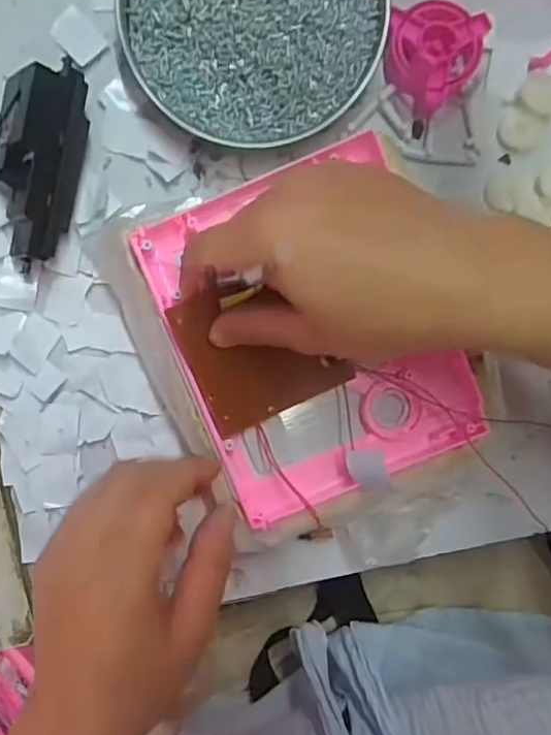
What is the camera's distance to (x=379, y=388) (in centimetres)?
33.4

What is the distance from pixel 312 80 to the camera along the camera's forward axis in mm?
351

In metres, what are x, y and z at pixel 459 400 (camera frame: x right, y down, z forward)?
(0.092, 0.019, 0.325)

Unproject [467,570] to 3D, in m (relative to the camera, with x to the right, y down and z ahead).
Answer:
(0.134, 0.144, 0.431)

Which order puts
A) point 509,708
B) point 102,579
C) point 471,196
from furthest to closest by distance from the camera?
point 471,196
point 509,708
point 102,579

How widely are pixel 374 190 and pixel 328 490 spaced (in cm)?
15.0

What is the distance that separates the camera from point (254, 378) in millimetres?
313

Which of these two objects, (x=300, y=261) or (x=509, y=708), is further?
(x=509, y=708)

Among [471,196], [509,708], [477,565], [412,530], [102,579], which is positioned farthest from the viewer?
[477,565]

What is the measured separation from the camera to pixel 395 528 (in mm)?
328

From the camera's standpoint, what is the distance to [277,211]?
24.4 cm

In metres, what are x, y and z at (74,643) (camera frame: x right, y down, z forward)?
(-0.078, 0.108, 0.220)

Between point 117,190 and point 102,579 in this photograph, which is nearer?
point 102,579

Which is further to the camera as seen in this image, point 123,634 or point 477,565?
point 477,565

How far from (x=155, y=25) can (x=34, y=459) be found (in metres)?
0.243

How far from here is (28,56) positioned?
349mm

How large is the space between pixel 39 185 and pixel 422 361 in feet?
0.710

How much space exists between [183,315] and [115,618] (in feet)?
0.473

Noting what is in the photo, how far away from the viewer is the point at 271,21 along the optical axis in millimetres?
351

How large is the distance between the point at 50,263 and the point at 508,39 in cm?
28.3

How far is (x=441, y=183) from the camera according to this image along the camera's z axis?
373 millimetres

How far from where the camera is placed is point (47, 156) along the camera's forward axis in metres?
0.319

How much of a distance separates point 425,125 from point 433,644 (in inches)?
11.98
